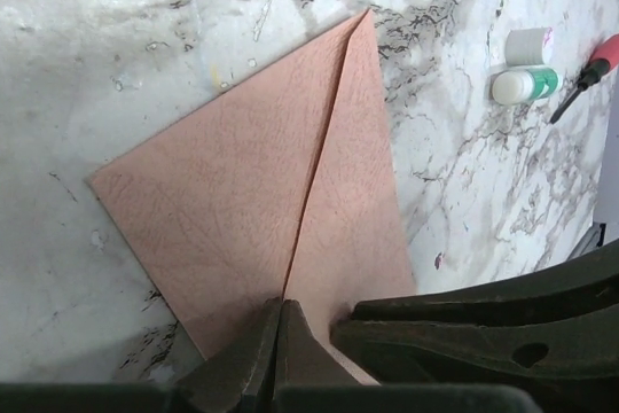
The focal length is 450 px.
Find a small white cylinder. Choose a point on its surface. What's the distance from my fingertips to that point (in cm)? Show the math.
Where the fingertips would meet: at (280, 310), depth ≈ 14.9 cm
Small white cylinder: at (530, 47), depth ≈ 25.3 cm
Ahead = object depth - fingertip depth = 25.3 - 14.9 = 10.4 cm
Right of the fingertips ≈ 13.7 cm
Down from the fingertips ≈ -13.6 cm
Total distance = sqrt(ahead^2 + right^2 + down^2) = sqrt(10.4^2 + 13.7^2 + (-13.6)^2) = 21.9 cm
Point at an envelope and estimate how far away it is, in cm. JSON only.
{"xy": [259, 201], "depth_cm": 13.8}
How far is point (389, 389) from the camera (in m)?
0.034
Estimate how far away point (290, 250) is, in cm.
15.3
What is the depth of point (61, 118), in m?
0.093
